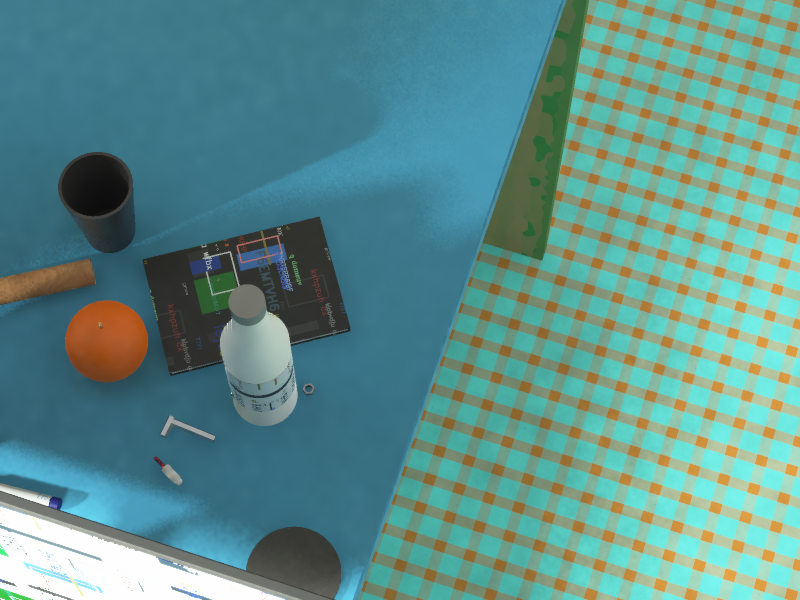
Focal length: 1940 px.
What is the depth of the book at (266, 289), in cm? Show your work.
True span ≈ 17.3 cm
Endpoints: (156, 317), (335, 273)
Span in pixels = √((335 - 156)² + (317 - 273)²) = 184 px
Distance from the camera = focal length × true span / span in pixels = 1940 × 17.3 / 184 = 182.4 cm
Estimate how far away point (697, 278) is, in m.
2.773
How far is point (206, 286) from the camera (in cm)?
182.9
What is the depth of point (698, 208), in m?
2.815
